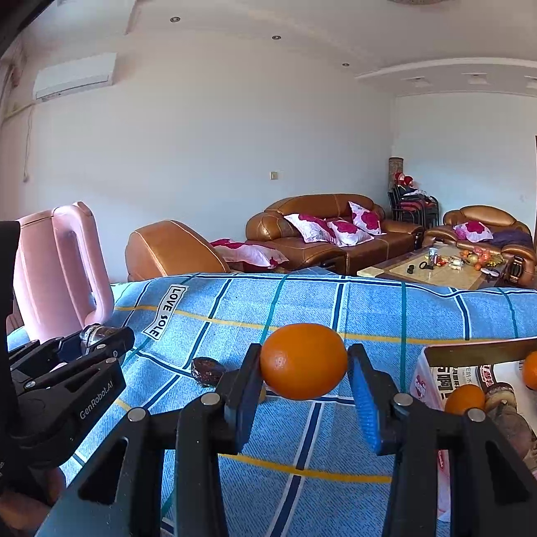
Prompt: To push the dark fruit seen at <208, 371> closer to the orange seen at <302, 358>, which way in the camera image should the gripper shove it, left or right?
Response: right

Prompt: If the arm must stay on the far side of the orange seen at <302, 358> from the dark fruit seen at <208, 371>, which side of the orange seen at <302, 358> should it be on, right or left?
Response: right

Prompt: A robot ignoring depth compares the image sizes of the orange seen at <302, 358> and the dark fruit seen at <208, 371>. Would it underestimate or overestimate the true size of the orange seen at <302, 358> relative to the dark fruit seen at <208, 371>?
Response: overestimate

